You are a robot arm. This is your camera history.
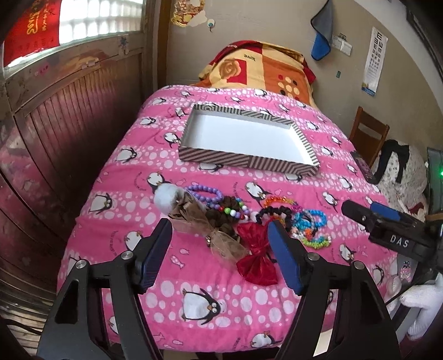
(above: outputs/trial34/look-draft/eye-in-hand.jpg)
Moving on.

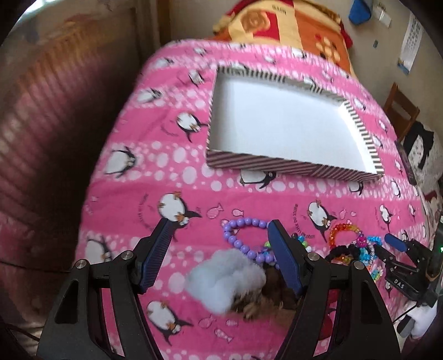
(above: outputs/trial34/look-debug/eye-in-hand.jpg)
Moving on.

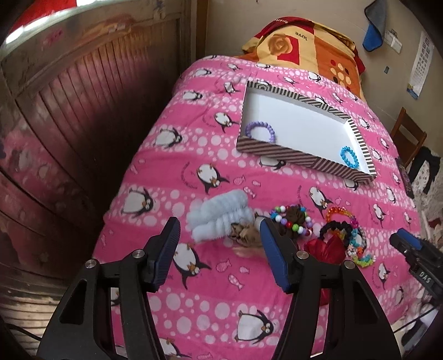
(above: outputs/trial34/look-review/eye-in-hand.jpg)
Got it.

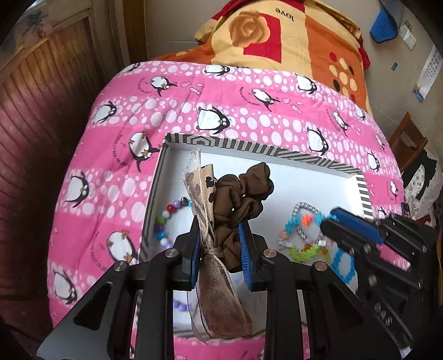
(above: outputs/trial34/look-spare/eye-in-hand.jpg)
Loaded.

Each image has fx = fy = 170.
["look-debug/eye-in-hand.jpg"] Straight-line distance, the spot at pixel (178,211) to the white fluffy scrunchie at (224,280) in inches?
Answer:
4.3
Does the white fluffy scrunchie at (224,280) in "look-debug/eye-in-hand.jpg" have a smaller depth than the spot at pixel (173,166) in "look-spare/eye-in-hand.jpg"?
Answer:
yes
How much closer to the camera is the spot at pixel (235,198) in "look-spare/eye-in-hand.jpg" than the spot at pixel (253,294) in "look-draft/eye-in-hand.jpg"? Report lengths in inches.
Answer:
3.4
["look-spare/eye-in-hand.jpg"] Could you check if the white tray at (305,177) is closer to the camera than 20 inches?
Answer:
yes
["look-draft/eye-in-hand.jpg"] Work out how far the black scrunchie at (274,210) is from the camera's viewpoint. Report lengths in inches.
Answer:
11.1
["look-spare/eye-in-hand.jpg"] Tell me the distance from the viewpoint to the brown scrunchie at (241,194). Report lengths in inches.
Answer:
4.5
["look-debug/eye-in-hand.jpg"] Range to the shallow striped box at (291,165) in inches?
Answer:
8.0
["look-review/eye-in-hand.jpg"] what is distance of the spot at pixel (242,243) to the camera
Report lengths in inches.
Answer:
7.2
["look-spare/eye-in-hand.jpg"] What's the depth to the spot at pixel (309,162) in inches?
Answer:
9.0
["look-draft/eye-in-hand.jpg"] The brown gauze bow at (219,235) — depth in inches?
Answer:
8.7
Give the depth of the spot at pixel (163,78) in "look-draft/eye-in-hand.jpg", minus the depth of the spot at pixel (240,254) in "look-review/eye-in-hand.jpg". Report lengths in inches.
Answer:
23.5
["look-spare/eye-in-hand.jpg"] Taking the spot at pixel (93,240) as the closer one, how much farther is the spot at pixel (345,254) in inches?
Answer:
1.5
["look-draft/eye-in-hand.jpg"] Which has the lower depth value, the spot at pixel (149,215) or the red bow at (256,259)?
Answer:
red bow at (256,259)
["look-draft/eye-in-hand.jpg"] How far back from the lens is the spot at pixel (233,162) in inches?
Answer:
13.9
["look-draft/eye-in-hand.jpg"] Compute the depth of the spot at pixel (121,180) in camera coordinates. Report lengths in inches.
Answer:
11.6
